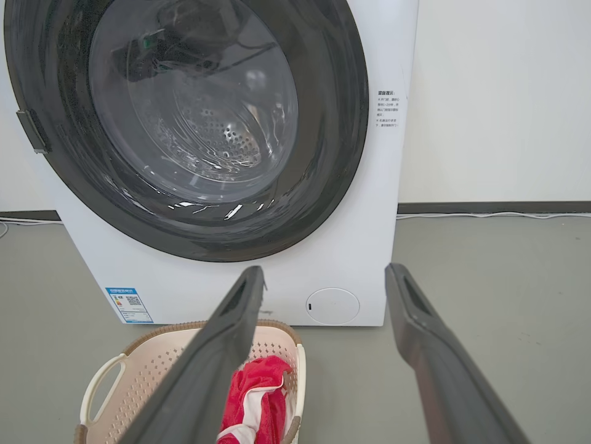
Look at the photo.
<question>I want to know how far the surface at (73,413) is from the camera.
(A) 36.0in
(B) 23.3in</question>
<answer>B</answer>
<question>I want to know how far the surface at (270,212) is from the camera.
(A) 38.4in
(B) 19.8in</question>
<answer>B</answer>
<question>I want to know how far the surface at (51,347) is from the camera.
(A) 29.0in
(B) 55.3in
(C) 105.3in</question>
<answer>A</answer>
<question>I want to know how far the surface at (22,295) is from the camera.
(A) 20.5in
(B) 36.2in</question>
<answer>B</answer>
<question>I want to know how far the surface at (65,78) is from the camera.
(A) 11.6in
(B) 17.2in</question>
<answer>B</answer>
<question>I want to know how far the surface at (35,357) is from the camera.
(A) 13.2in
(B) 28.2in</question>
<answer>B</answer>
